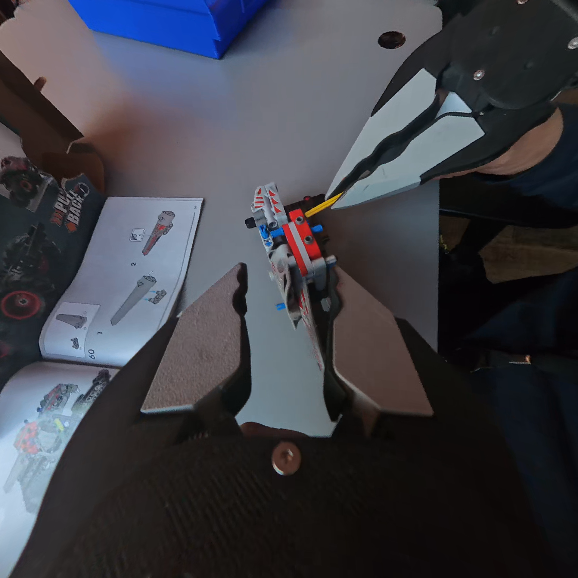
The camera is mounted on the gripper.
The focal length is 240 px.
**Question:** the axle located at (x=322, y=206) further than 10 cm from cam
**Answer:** yes

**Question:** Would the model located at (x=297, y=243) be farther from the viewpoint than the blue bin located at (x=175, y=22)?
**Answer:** no

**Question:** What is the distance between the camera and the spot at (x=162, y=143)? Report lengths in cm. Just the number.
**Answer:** 31.7

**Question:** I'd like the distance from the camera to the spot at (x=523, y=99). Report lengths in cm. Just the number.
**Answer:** 14.0

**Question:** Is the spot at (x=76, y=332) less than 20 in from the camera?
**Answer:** yes

